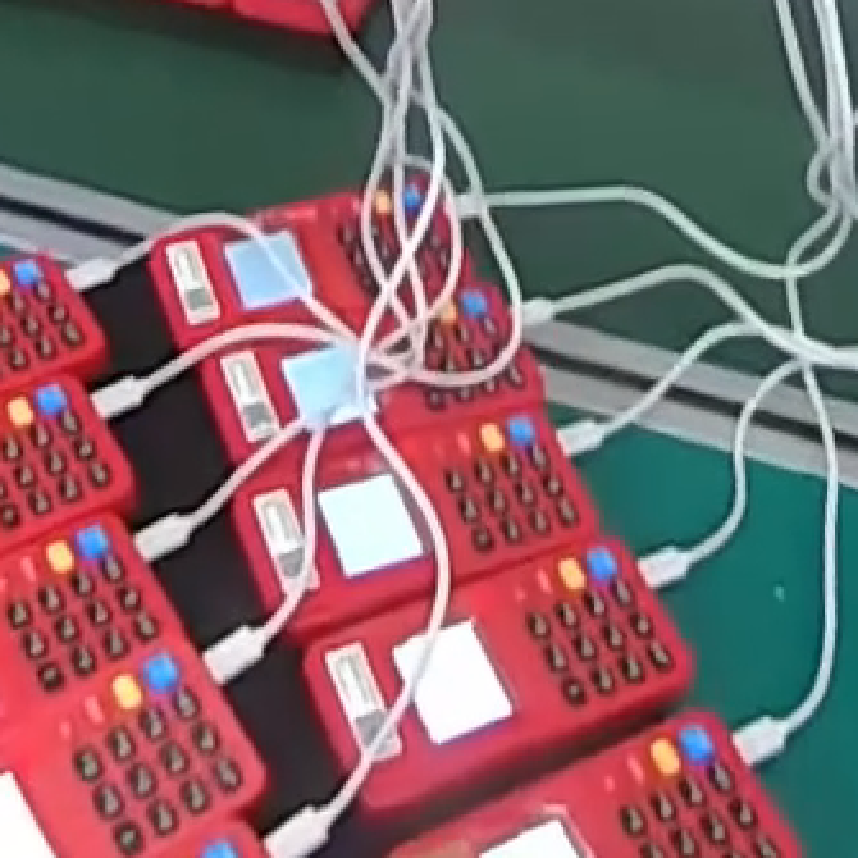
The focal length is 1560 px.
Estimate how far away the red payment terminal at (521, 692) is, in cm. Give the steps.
Edges: (326, 741), (664, 606)
Actual size ≈ 11.8 cm
Apparent size = √((664 − 326)² + (741 − 606)²) = 364 px
Distance from the camera = focal length × actual size / apparent size = 1560 × 11.8 / 364 = 50.6 cm
